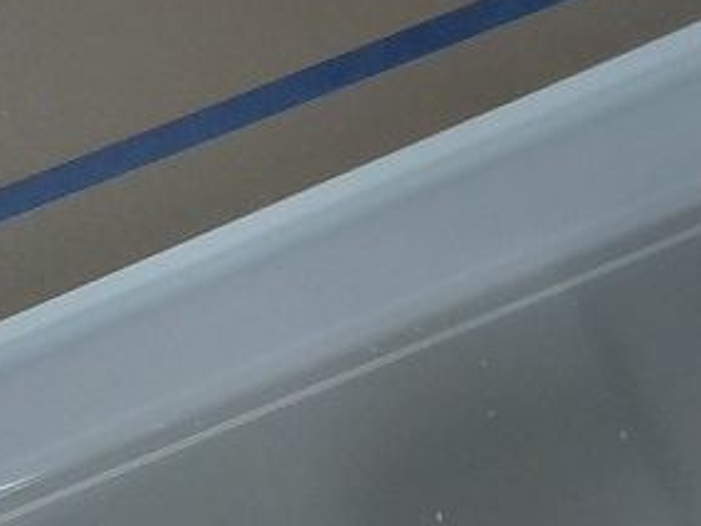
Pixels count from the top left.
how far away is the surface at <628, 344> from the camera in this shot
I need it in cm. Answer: ~30.1 cm
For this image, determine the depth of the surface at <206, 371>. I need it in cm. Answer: ~29.3 cm
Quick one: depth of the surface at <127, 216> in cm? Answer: ~33.0 cm
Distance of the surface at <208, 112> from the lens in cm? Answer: ~33.4 cm
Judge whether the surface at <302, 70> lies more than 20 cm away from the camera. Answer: Yep
